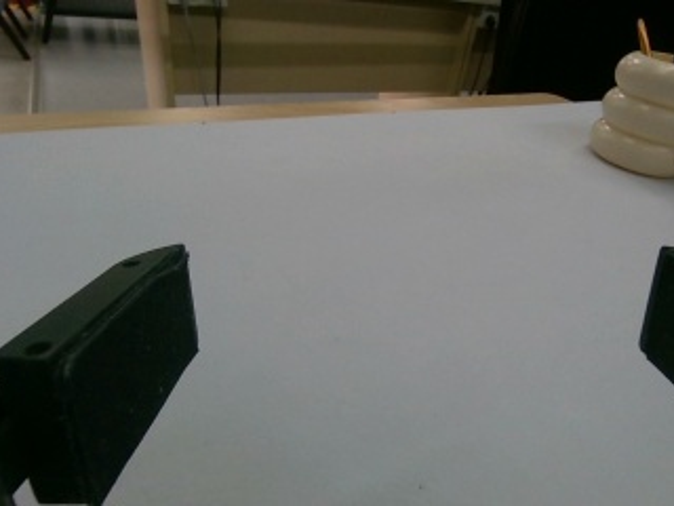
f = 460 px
1. Say which is nearer to the lens: the cream ribbed pot at (656, 117) or the spot at (527, 344).
1. the cream ribbed pot at (656, 117) 2. the spot at (527, 344)
2
2. Say which is nearer to the lens: the spot at (413, 336) or the spot at (599, 180).
1. the spot at (599, 180) 2. the spot at (413, 336)
2
3. Say which is nearer to the lens: the spot at (125, 148) or the spot at (239, 418).
1. the spot at (239, 418) 2. the spot at (125, 148)
1
4. Say which is nearer to the lens: the spot at (618, 237) or the spot at (401, 36).
1. the spot at (618, 237) 2. the spot at (401, 36)
1
